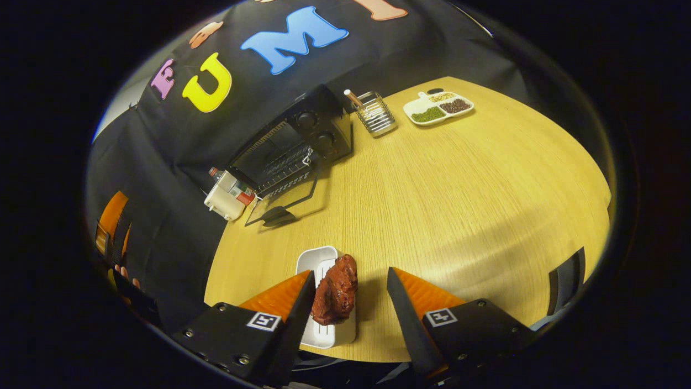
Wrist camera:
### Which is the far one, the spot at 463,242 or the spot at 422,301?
The spot at 463,242 is farther.

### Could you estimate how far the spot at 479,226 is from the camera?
Looks like 152 mm.

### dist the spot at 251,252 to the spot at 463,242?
About 475 mm apart.

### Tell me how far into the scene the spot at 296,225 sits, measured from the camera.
It's 364 mm away.

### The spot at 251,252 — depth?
The depth is 408 mm.

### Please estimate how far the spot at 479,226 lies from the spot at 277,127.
They're about 407 mm apart.

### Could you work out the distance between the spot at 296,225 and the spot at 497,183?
That's roughly 369 mm.

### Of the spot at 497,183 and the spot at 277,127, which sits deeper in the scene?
The spot at 277,127 lies farther out.

